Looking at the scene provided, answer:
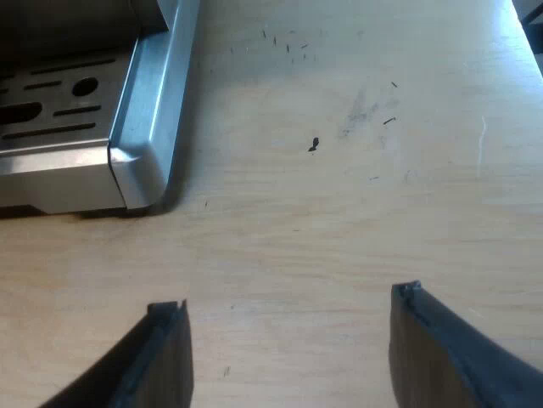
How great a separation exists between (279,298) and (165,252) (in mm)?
85

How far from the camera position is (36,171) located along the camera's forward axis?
327 mm

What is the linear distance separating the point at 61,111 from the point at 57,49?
0.073m

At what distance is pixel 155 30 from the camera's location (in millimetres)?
383

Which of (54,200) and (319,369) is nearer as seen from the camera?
(319,369)

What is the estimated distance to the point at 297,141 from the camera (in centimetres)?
37.5

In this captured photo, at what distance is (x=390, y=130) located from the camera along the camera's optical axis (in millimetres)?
365

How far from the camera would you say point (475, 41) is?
0.401 meters

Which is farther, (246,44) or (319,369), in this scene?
(246,44)

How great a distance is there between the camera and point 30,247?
36.1 cm

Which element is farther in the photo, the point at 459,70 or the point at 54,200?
the point at 459,70

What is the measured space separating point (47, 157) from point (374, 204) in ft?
0.683

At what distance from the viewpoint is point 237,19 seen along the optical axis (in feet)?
1.546

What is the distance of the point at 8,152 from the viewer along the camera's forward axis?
33.5 cm

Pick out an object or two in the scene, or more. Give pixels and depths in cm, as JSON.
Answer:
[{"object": "drip tray", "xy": [140, 161], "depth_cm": 32.5}]

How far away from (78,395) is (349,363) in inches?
8.52

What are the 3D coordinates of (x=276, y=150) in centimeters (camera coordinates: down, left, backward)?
(-4.6, 0.2, -37.4)

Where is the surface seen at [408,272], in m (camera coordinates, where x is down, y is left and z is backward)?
(0.034, -0.075, -0.301)
